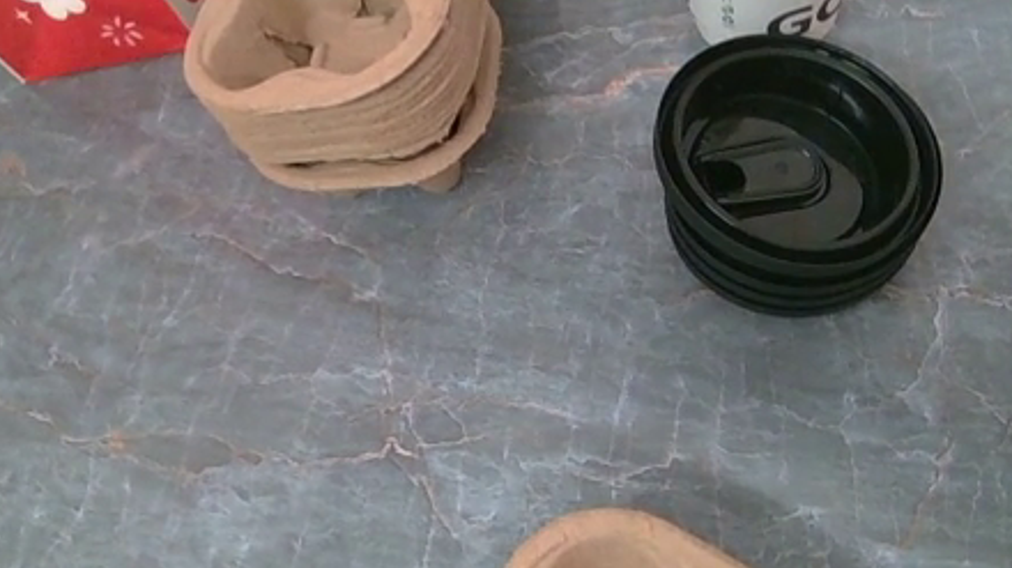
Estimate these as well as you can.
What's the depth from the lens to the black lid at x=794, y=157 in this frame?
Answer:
303 millimeters
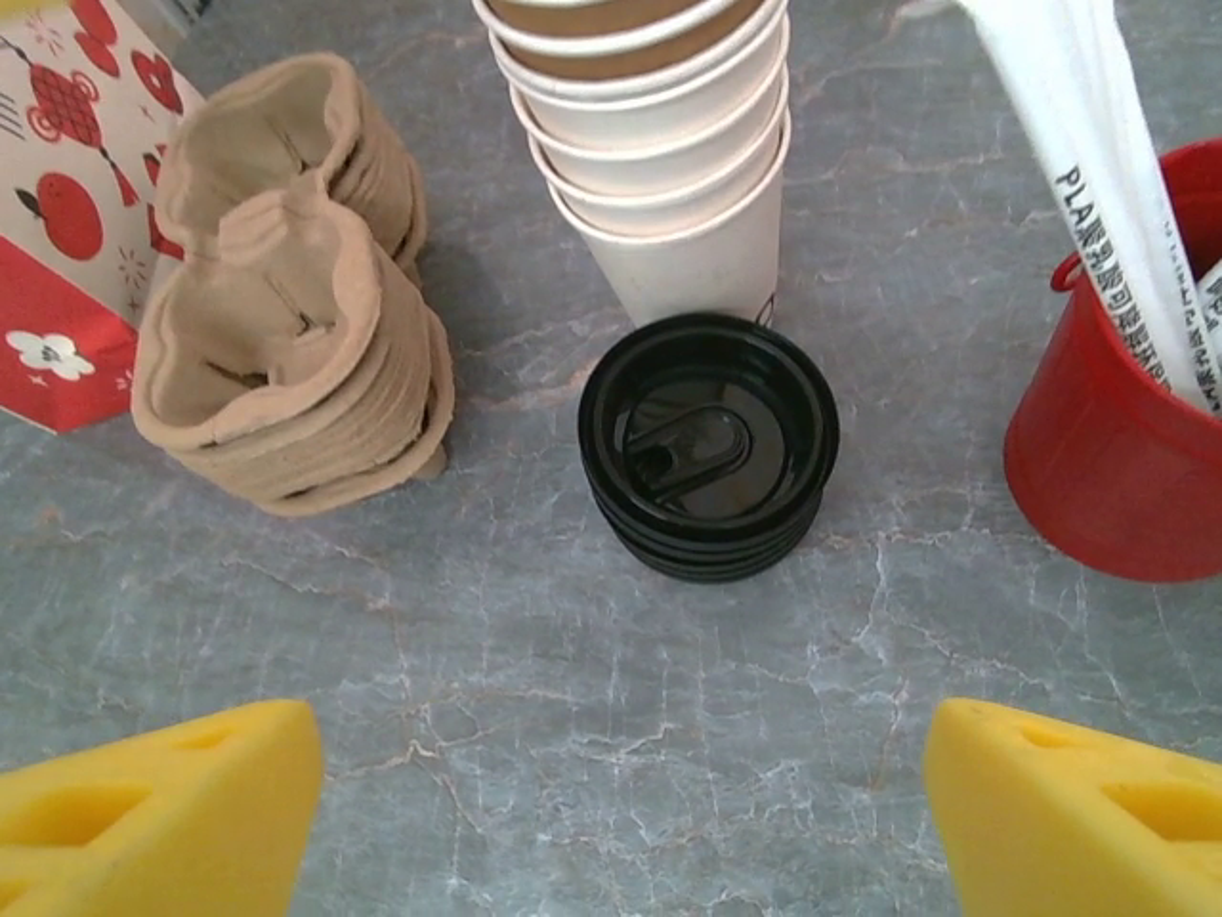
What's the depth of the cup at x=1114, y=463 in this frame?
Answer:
216 millimeters
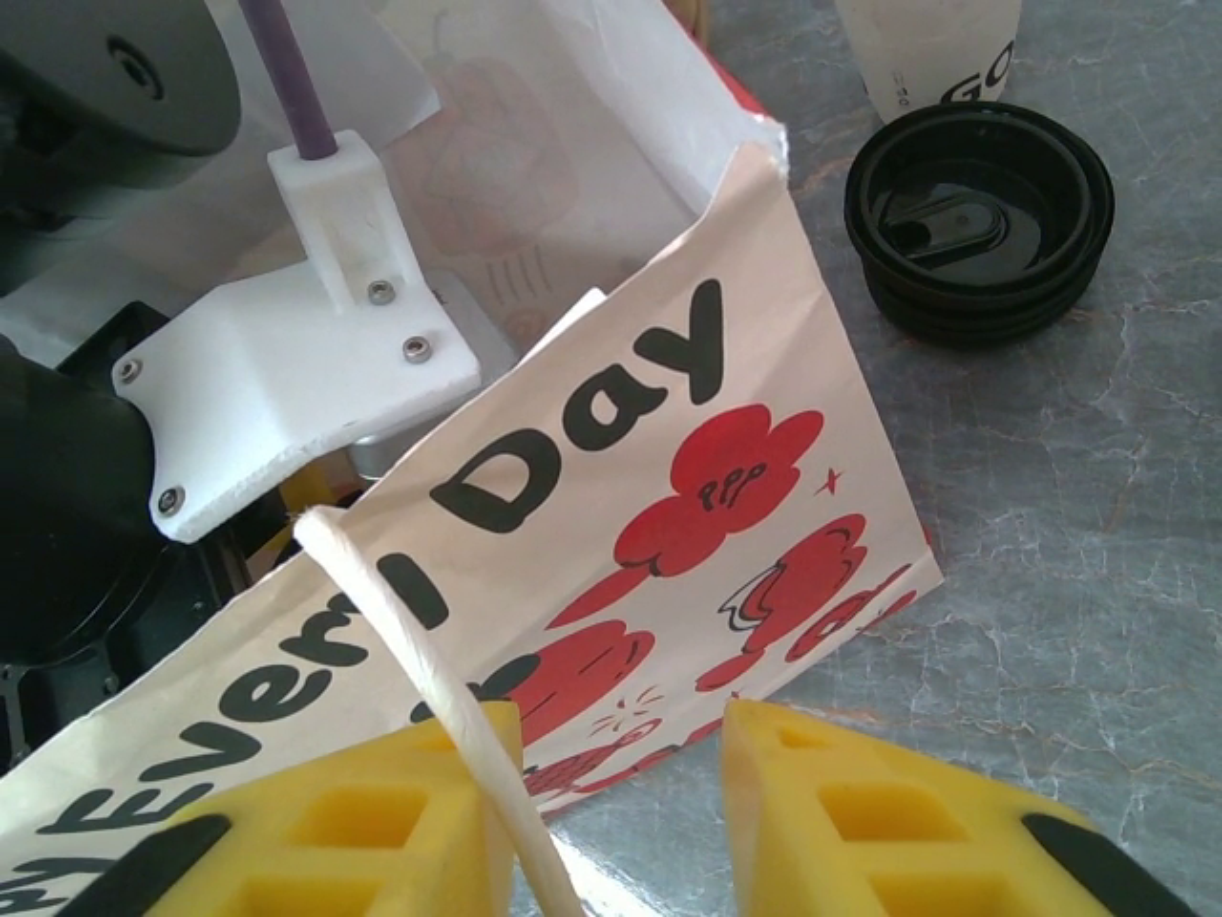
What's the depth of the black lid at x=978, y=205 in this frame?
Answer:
288 millimeters
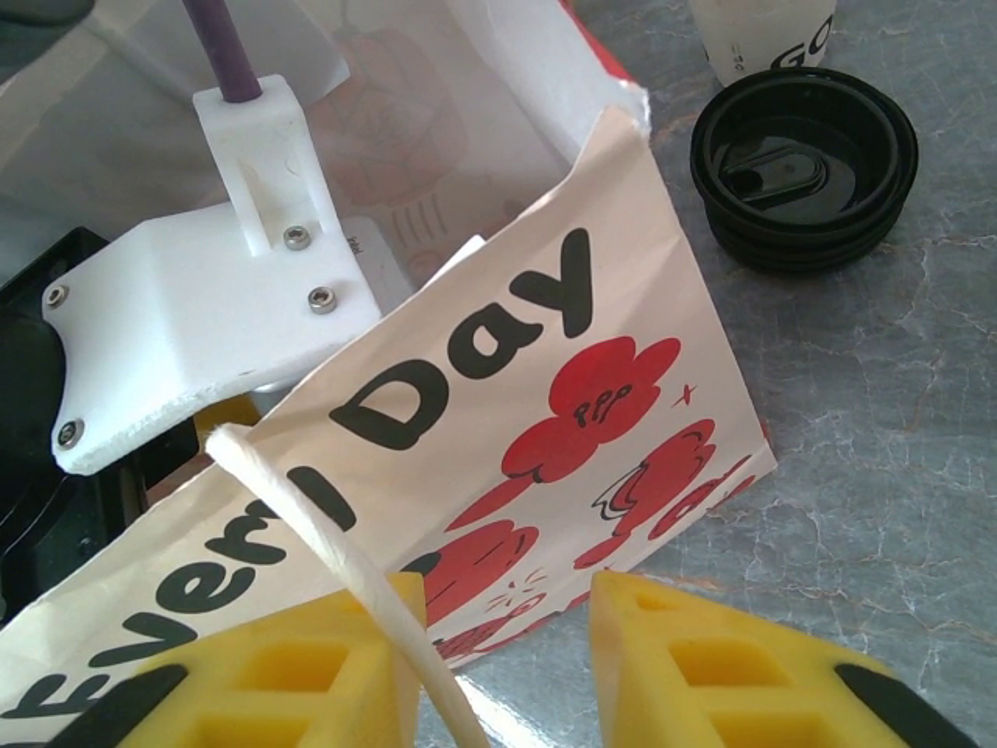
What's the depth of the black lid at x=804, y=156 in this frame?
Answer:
279 millimeters
